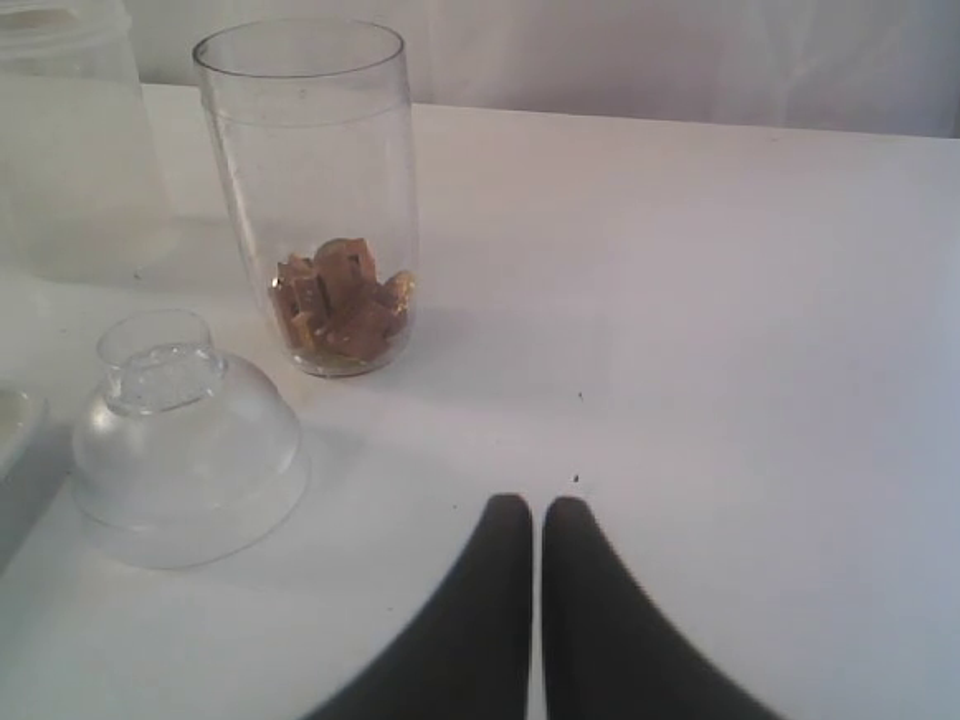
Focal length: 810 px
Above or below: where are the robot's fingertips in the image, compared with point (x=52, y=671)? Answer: Above.
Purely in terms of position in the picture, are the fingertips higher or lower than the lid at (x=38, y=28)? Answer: Lower.
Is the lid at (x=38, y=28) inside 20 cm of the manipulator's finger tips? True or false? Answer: False.
